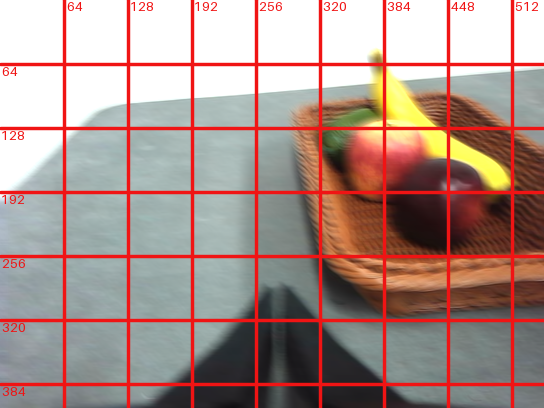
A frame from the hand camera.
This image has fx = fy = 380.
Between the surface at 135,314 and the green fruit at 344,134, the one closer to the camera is the surface at 135,314.
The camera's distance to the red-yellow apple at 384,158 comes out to 32 cm.
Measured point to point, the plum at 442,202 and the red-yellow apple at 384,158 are 7 cm apart.
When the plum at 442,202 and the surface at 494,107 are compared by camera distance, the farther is the surface at 494,107.
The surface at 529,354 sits 23 cm from the camera.
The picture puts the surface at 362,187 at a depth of 34 cm.
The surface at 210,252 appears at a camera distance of 33 cm.
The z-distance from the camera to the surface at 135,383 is 23 cm.
